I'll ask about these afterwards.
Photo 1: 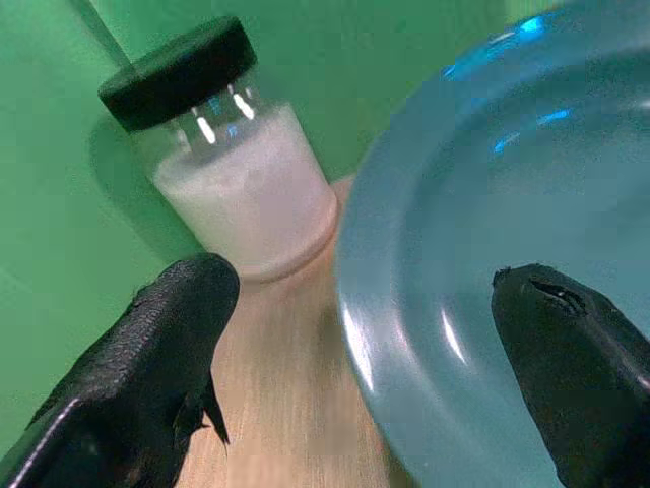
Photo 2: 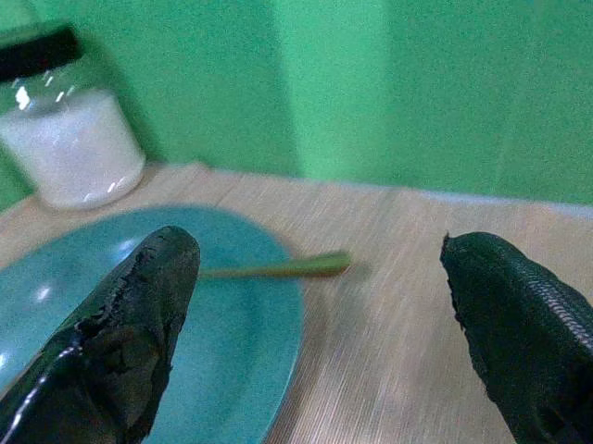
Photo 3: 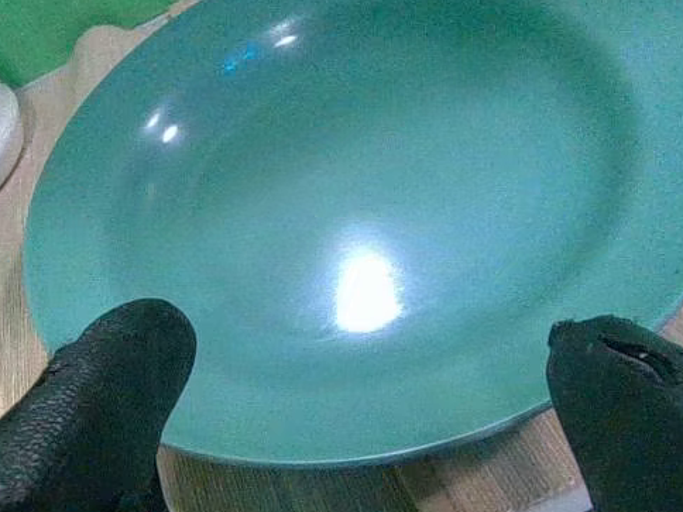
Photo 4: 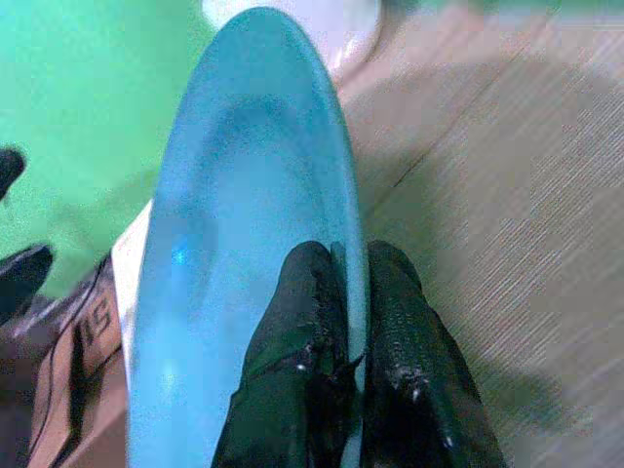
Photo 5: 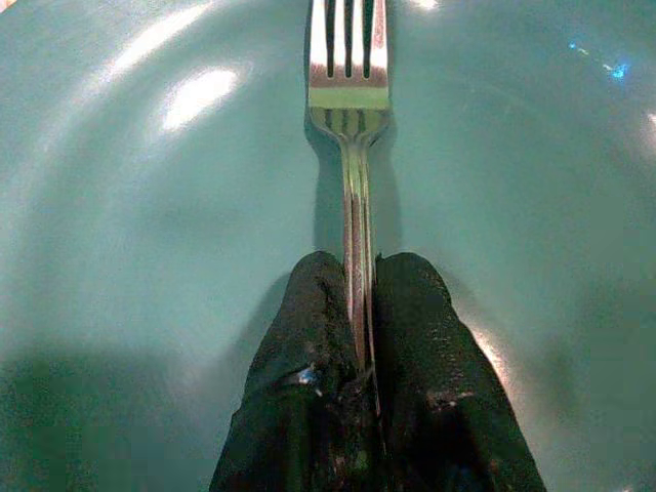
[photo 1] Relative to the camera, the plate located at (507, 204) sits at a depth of 163 millimetres.
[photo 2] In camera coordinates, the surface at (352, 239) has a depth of 258 millimetres.
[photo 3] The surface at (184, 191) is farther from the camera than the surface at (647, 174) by 66 millimetres.
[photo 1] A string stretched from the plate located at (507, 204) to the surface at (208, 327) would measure 129 millimetres.
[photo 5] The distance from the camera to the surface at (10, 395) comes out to 88 millimetres.
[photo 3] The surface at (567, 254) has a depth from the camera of 153 millimetres.
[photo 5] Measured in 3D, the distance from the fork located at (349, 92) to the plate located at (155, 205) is 60 millimetres.
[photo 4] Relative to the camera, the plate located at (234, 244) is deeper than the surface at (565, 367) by 81 millimetres.
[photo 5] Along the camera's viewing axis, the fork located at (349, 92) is 114 millimetres out.
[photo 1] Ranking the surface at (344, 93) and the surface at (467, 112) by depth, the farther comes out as the surface at (344, 93).
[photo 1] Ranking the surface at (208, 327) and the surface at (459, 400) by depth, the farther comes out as the surface at (459, 400).
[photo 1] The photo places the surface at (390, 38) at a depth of 295 millimetres.
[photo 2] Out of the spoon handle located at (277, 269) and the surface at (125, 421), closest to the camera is the surface at (125, 421).
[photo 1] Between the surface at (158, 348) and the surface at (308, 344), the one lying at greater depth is the surface at (308, 344).
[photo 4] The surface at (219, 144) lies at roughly 187 millimetres from the camera.
